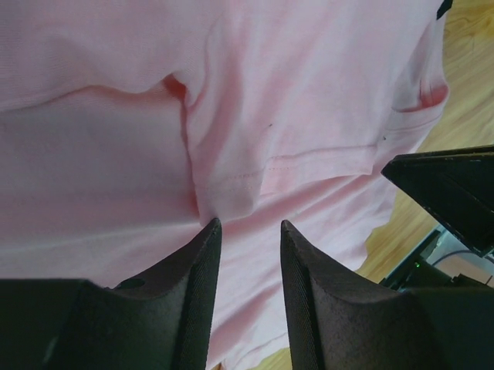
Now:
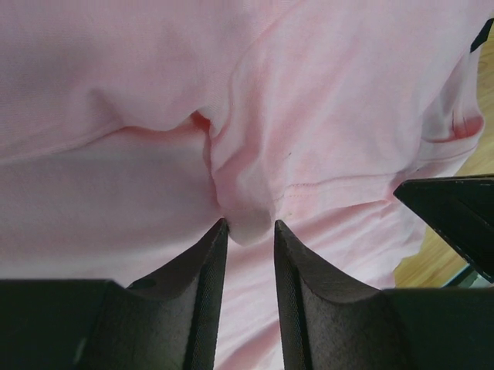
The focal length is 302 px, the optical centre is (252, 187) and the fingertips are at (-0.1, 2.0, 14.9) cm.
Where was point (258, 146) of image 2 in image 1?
[237, 117]
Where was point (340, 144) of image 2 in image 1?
[317, 115]
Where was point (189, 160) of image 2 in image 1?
[163, 129]
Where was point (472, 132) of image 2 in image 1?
[437, 100]
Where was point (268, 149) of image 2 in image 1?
[246, 120]
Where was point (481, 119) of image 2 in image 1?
[446, 87]
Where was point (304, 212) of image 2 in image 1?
[284, 185]
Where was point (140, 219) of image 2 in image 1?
[112, 194]
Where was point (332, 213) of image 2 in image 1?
[310, 185]
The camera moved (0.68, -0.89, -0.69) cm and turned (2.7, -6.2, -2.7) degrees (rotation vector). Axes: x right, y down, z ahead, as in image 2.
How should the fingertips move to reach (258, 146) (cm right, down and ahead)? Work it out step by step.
Same point in image 1: (237, 117)
Lens distortion: small
Corrected for the turn = (237, 117) rotated by (-2.7, 6.2, 2.7) degrees = (273, 132)
Parallax in x = 273 − 258 = 15 px
Pixels from centre = 273 − 252 = 21 px
Depth = (focal length × move right − pixels from centre × move ahead) ÷ parallax = (302 × 0.68 − 21 × (-0.69)) ÷ 15 = (205.36 − (-14.49)) ÷ 15 = 219.85 ÷ 15 = 14.7 cm
Right of the camera = (x − centre x) × depth ÷ focal length = (258 − 252) × 14.7 ÷ 302 = 0.3 cm
Down from the camera = (y − centre y) × depth ÷ focal length = (146 − 187) × 14.7 ÷ 302 = -2.0 cm
From the fingertips = (right, down, depth) − fingertips = (0.3, -2.0, 14.7) − (-0.1, 2.0, 14.9) = (0.4, -4.0, -0.2) cm
Between the fingers? no
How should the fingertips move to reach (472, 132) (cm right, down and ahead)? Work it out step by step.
Same point in image 1: (437, 100)
Lens distortion: small
Corrected for the turn = (437, 100) rotated by (-2.7, 6.2, 2.7) degrees = (487, 119)
Parallax in x = 487 − 472 = 15 px
Pixels from centre = 487 − 252 = 235 px
Depth = (focal length × move right − pixels from centre × move ahead) ÷ parallax = (302 × 0.68 − 235 × (-0.69)) ÷ 15 = (205.36 − (-162.15)) ÷ 15 = 367.51 ÷ 15 = 24.5 cm
Right of the camera ≈ 18.1 cm
Down from the camera ≈ -4.5 cm
From the fingertips = (right, down, depth) − fingertips = (18.1, -4.5, 24.5) − (-0.1, 2.0, 14.9) = (18.2, -6.5, 9.6) cm
Between the fingers? no
